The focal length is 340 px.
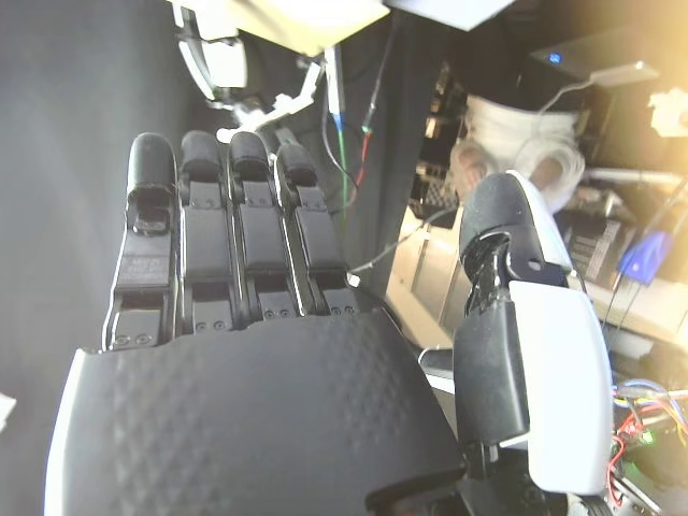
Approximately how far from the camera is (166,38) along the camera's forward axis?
541 millimetres

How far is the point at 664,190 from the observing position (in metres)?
1.214

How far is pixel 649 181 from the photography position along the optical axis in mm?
1205

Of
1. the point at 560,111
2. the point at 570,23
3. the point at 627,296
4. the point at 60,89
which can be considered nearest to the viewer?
the point at 60,89

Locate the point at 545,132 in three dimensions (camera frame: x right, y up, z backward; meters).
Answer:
(0.710, 0.519, -1.196)

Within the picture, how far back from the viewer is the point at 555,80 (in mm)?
1020

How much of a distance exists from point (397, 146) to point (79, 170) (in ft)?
2.330

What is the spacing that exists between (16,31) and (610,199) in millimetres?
2286

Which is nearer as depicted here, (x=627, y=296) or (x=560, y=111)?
(x=560, y=111)

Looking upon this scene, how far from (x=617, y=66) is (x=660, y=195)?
2.846ft

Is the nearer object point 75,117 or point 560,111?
point 75,117

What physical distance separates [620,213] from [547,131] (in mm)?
860

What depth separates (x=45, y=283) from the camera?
532 millimetres

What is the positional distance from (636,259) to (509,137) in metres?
0.832

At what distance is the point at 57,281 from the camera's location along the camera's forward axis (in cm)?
54.2

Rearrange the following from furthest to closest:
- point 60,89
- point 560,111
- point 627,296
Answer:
point 627,296, point 560,111, point 60,89

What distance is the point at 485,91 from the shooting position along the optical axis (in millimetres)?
1164

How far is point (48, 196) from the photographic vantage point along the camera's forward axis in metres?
0.507

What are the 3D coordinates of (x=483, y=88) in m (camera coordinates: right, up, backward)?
(0.472, 0.654, -1.161)

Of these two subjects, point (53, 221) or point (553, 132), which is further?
point (553, 132)

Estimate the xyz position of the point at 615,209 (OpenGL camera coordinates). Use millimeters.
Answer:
(1391, 358, -1718)

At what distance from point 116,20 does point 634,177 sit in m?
1.627

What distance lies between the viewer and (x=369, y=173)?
89.6cm
